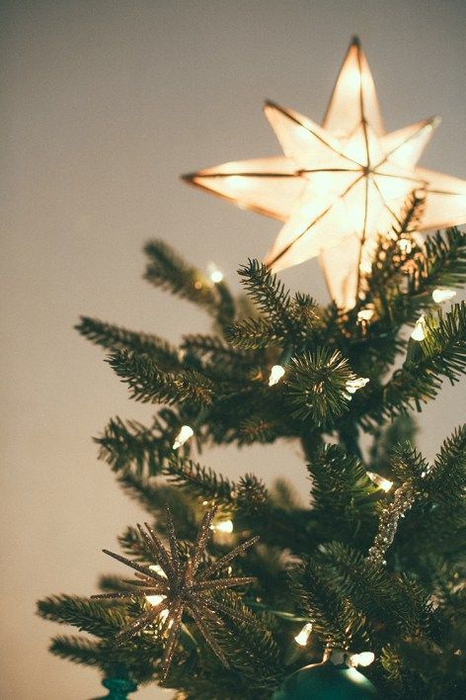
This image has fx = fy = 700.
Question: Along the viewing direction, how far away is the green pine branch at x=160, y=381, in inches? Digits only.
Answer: 23.7

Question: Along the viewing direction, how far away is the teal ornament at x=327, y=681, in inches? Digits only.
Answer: 19.0

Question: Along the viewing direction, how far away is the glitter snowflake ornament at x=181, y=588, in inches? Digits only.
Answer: 20.4

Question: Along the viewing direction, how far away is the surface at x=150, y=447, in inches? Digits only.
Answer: 26.1

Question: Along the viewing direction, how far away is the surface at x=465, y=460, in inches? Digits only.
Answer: 20.8

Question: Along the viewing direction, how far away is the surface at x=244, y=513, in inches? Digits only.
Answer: 23.9

